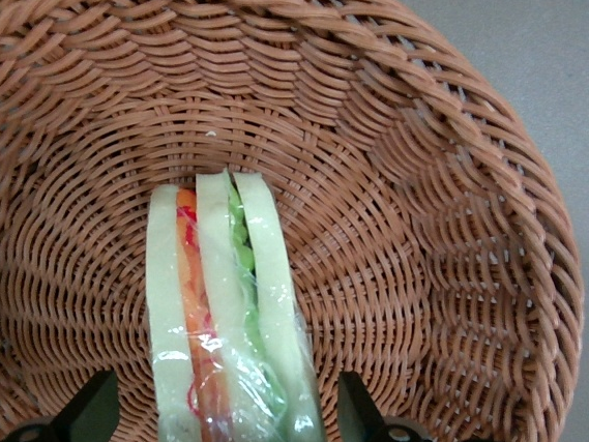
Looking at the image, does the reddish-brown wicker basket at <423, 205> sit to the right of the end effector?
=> yes
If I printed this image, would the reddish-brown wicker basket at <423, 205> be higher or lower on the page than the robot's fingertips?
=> higher
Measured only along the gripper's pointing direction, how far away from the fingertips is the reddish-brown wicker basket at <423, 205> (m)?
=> about 0.014 m
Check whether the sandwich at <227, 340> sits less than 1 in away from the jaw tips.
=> no
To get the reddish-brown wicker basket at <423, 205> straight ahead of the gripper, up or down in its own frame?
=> up
